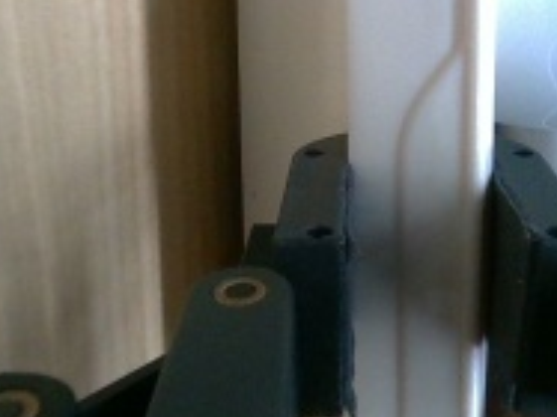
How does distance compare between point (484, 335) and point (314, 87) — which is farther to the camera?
point (314, 87)

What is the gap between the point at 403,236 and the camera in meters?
0.09

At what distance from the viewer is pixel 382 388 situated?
0.09 meters

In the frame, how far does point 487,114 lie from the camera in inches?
3.08

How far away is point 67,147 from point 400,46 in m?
0.06

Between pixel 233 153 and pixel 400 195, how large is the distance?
0.223 ft

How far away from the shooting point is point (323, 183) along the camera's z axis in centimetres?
8.4

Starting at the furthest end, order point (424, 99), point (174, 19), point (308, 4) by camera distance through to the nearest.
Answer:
point (174, 19)
point (308, 4)
point (424, 99)

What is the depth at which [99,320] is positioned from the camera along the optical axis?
0.11m

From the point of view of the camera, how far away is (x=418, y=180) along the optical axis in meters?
0.08

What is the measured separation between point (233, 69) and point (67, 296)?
0.206 feet

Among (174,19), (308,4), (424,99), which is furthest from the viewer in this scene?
(174,19)

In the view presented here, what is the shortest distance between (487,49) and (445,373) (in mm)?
43

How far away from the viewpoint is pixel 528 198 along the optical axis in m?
0.08

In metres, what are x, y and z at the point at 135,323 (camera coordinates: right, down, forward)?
(-0.026, 0.021, 0.123)

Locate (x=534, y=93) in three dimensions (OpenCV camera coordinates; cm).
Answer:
(4.0, -1.8, 9.6)

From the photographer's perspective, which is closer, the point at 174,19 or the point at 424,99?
the point at 424,99

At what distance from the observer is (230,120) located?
0.14 m

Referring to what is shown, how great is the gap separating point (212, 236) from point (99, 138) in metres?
0.04

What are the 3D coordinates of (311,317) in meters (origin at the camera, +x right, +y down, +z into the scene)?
(0.004, 0.012, 0.075)

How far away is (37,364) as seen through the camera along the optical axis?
102 mm

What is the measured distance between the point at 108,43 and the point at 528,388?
8.3 centimetres

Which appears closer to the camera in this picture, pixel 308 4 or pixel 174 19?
pixel 308 4
